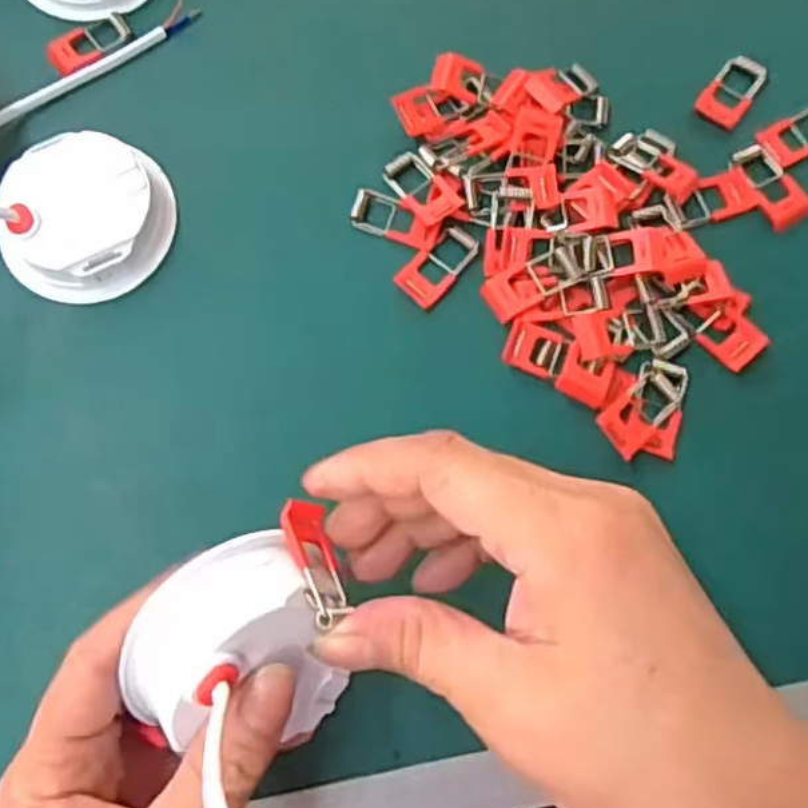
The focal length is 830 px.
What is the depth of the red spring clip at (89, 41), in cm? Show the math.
Edge pixels: (48, 63), (129, 24)
Actual size ≈ 4.0 cm
Size in the image = √((129 − 48)² + (63 − 24)²) = 90 px
Distance = focal length × actual size ÷ size in the image = 830 × 4.0 ÷ 90 = 36.9 cm
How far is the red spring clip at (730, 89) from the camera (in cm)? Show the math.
Edge pixels: (755, 60), (708, 123)
Actual size ≈ 3.4 cm
Size in the image = √((755 − 708)² + (123 − 60)²) = 79 px
Distance = focal length × actual size ÷ size in the image = 830 × 3.4 ÷ 79 = 35.7 cm
